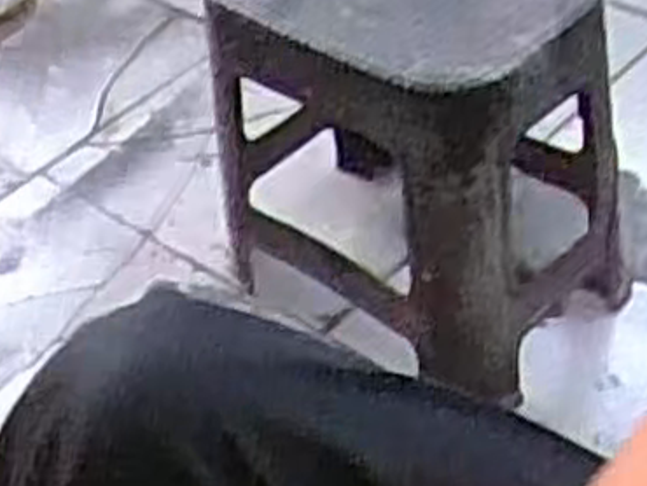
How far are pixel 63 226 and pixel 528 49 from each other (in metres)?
0.555

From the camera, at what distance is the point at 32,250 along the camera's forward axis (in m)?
1.286

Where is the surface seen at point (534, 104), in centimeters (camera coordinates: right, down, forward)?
(15.2, -10.0, 97.1)

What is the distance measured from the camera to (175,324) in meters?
0.485

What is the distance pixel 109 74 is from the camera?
1514 mm

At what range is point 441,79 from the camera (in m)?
0.932

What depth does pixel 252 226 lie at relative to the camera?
1134 mm

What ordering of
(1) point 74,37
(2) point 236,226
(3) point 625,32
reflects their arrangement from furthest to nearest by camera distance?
(1) point 74,37 → (3) point 625,32 → (2) point 236,226

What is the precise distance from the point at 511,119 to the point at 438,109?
0.065 metres

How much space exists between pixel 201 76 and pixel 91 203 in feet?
0.694

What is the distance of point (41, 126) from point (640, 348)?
0.683m

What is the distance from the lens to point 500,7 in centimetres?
101.5

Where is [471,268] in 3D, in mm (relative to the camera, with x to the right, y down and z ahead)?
(113, 19, 1022)

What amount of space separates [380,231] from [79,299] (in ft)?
0.946

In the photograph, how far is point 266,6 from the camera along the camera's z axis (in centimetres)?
101.7

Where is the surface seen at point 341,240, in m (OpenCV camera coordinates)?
(0.018, -0.002, 1.326)

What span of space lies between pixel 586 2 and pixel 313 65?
20.6 centimetres

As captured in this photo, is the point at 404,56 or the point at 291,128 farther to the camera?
the point at 291,128

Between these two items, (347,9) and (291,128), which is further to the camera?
(291,128)

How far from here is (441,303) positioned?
3.352ft

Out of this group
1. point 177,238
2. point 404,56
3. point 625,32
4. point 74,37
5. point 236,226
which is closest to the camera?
point 404,56

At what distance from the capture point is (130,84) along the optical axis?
147.8cm

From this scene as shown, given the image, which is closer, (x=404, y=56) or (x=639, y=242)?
(x=404, y=56)
